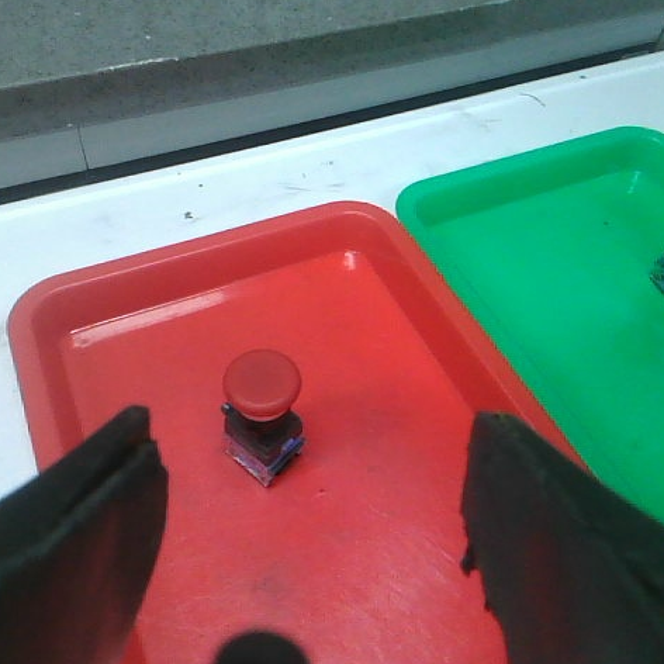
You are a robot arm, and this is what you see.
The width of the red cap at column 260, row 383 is 3.7 cm.
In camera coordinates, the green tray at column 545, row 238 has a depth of 52.6 cm.
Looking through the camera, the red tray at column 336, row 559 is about 35.6 cm away.
